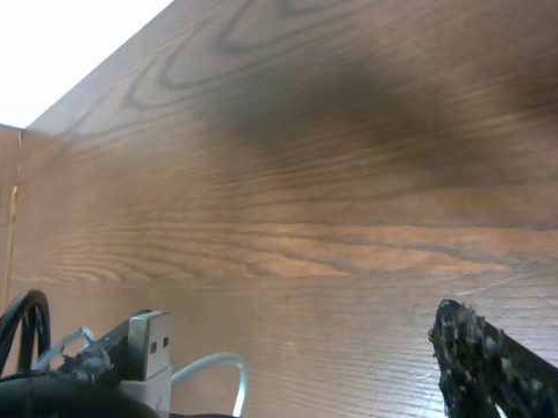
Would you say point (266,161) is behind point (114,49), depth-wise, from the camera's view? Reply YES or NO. NO
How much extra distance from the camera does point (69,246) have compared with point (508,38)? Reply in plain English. Approximately 41.4cm.
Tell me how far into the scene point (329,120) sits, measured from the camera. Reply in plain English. Roughly 29.8cm from the viewpoint.
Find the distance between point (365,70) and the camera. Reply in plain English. Its depth is about 28.0cm.
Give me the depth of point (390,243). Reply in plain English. Its depth is about 25.3cm.
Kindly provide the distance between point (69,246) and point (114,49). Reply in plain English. Approximately 32.5cm.
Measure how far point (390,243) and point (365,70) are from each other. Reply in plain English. My estimate is 13.1cm.
